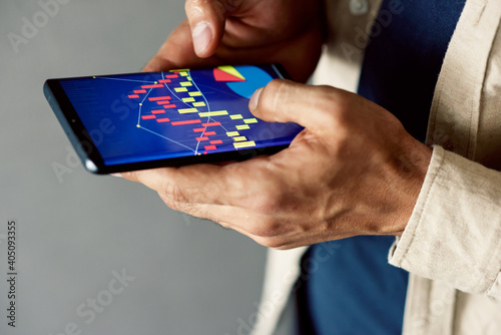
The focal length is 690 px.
Prompt: how far away is the smartphone near 166,116 from the camera in this shot
I need it in centimeters. No need to be exact. Number only.
Response: 39

Prompt: how far away is the spot at 371,149 from the camera in this shot
I need it in centimeters. No need to be exact. Number only.
Response: 35

Prompt: how far away is the spot at 179,174 from the camera in this shot
I need it in centimeters. No need to be exact. Number only.
Response: 36

Prompt: how far away is the spot at 91,88 from the camera in this shot
I need it in centimeters. No need to be exact. Number only.
Response: 40

Prompt: how far away is the spot at 299,161 from the camera in this shot
I need it in centimeters. No need to be exact. Number only.
Response: 35

Prompt: How far is the spot at 299,161 from the smartphone near 166,116 in centimeters? No need to be exact. Number only.
Response: 9

